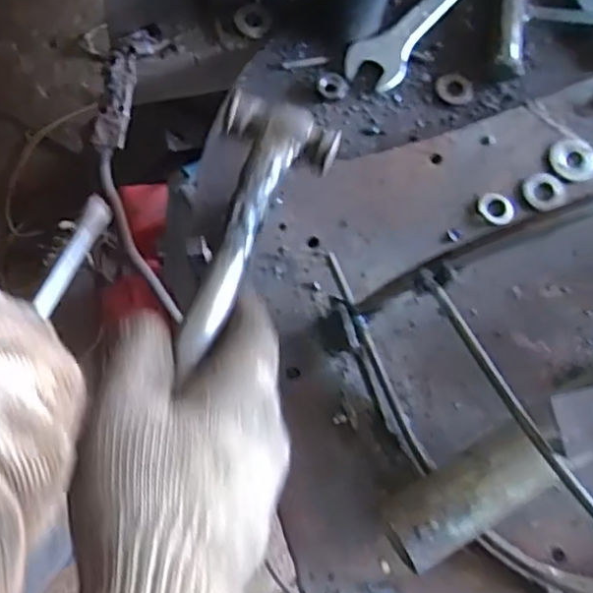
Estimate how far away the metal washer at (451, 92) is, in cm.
46.2
